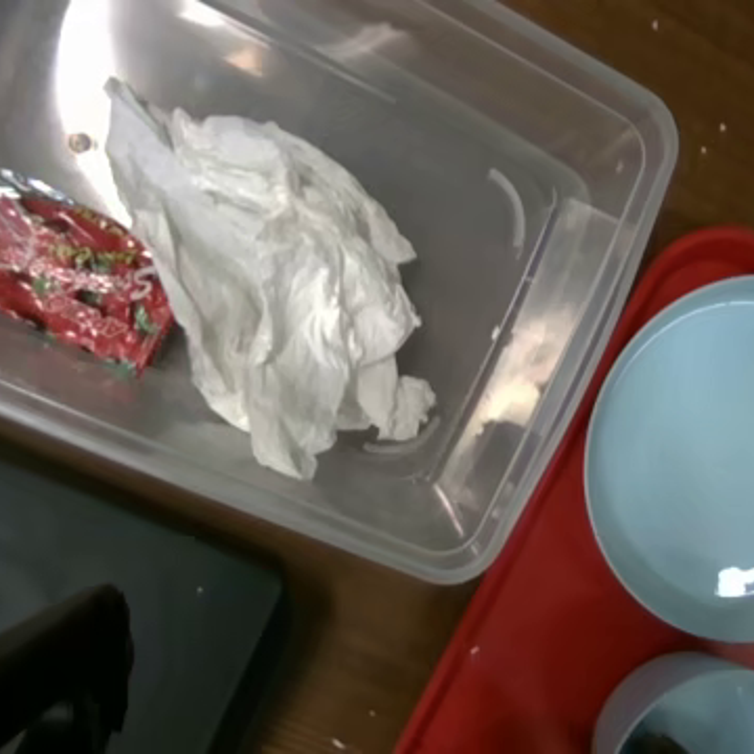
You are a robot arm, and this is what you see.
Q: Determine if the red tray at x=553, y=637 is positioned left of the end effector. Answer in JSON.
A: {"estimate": false}
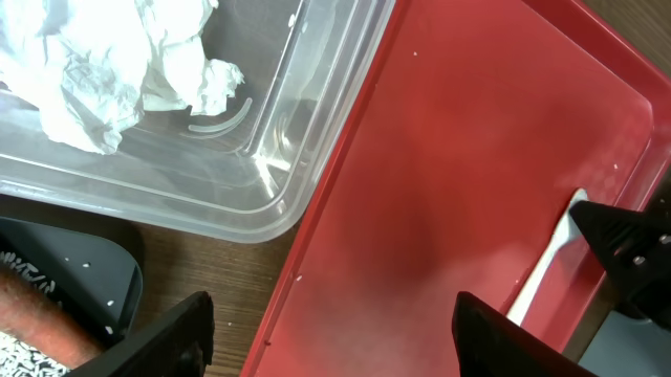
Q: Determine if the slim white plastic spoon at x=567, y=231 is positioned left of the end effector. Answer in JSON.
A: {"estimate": false}
